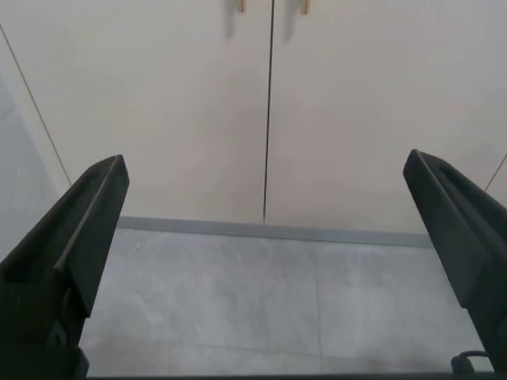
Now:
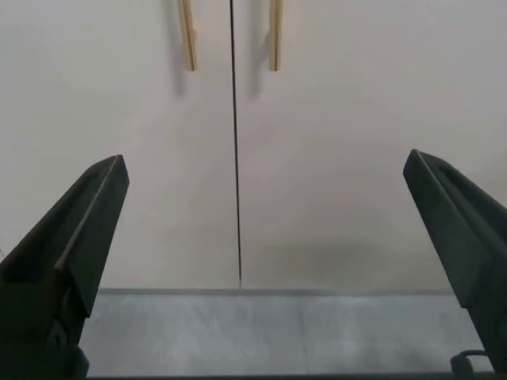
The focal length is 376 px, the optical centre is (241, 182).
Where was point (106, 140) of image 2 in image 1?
[169, 71]
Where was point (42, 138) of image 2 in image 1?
[120, 67]
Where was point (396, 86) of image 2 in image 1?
[399, 32]
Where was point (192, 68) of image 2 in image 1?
[241, 10]
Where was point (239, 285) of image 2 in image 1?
[263, 221]
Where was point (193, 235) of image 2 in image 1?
[228, 164]
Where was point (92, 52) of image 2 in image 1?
out of view
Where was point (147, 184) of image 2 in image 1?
[196, 113]
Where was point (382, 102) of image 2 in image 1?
[388, 46]
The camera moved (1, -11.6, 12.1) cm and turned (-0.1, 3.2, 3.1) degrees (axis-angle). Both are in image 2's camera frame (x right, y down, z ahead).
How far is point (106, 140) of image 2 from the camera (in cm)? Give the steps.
Same point in image 1: (169, 71)
Lens distortion: small
With the camera's turn undone = (169, 71) rotated by (0.1, -3.2, -3.1) degrees = (141, 74)
Shift in y = 74 − 140 = -66 px
Pixels from centre = 74 − 182 = -108 px
Depth = (focal length × move down − pixels from centre × move ahead) ÷ shift = (376 × (-11.6) − (-108) × 12.1) ÷ (-66) = (-4361.6 − (-1306.8)) ÷ (-66) = -3054.8 ÷ (-66) = 46.3 cm
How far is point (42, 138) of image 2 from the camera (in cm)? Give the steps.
Same point in image 1: (120, 67)
Lens distortion: small
With the camera's turn undone = (120, 67) rotated by (0.1, -3.2, -3.1) degrees = (90, 71)
Shift in y = 71 − 138 = -67 px
Pixels from centre = 71 − 182 = -111 px
Depth = (focal length × move down − pixels from centre × move ahead) ÷ shift = (376 × (-11.6) − (-111) × 12.1) ÷ (-67) = (-4361.6 − (-1343.1)) ÷ (-67) = -3018.5 ÷ (-67) = 45.1 cm
